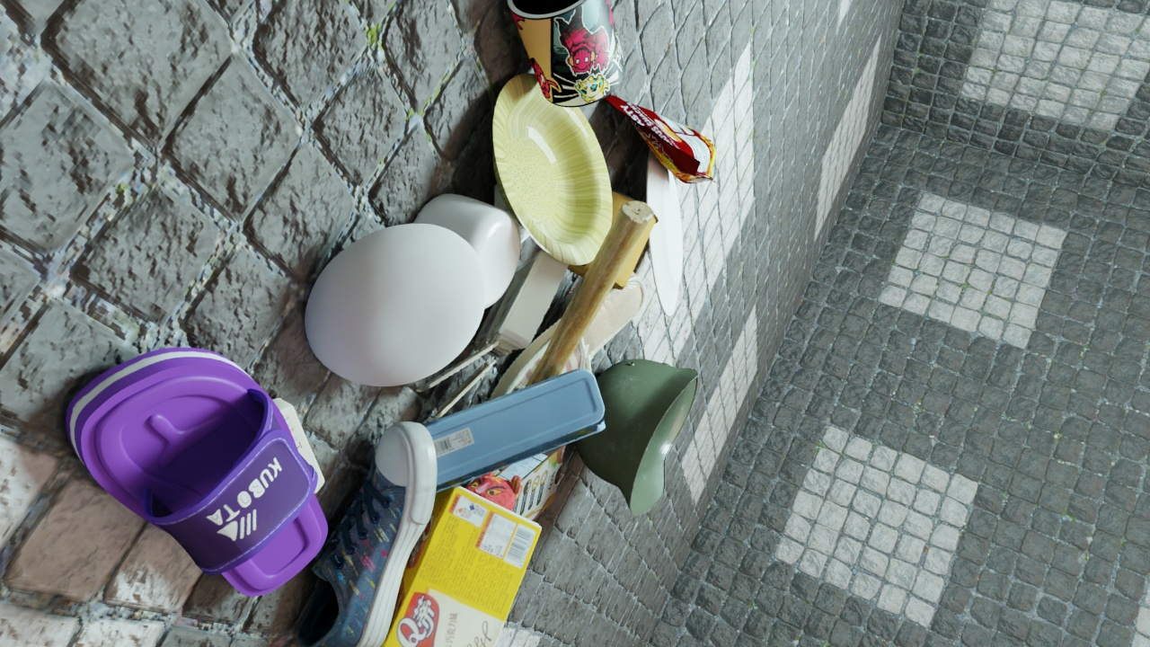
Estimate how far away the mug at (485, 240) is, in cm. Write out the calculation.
Endpoints: (428, 201), (504, 292)
Physical span ≈ 10.5 cm
Span in pixels = √((504 − 428)² + (292 − 201)²) = 119 px
Focal length ≈ 820 px
Distance = focal length × physical span / span in pixels = 820 × 10.5 / 119 = 72.4 cm
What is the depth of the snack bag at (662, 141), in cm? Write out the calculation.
Endpoints: (613, 95), (712, 180)
Physical span ≈ 16.2 cm
Span in pixels = √((712 − 613)² + (180 − 95)²) = 130 px
Distance = focal length × physical span / span in pixels = 820 × 16.2 / 130 = 102.2 cm
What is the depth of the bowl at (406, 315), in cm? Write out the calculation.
Endpoints: (305, 305), (485, 304)
Physical span ≈ 14.1 cm
Span in pixels = √((485 − 305)² + (305 − 304)²) = 180 px
Distance = focal length × physical span / span in pixels = 820 × 14.1 / 180 = 64.2 cm
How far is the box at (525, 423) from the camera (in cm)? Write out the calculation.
Endpoints: (435, 457), (602, 397)
Physical span ≈ 18.6 cm
Span in pixels = √((602 − 435)² + (457 − 397)²) = 177 px
Distance = focal length × physical span / span in pixels = 820 × 18.6 / 177 = 86.2 cm
